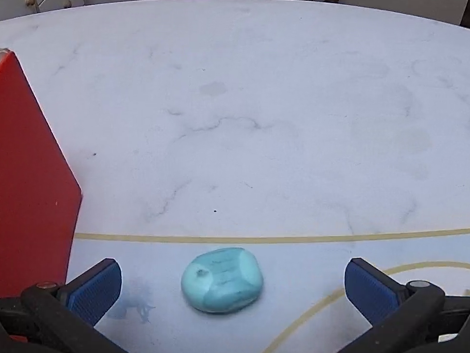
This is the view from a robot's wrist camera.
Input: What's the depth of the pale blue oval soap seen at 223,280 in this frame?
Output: 16.2 centimeters.
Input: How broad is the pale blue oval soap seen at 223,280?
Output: 3.8 centimeters.
